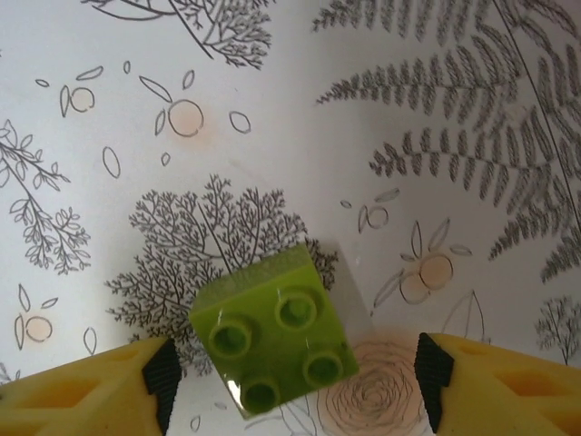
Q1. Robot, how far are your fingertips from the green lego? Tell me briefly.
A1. roughly 13 millimeters

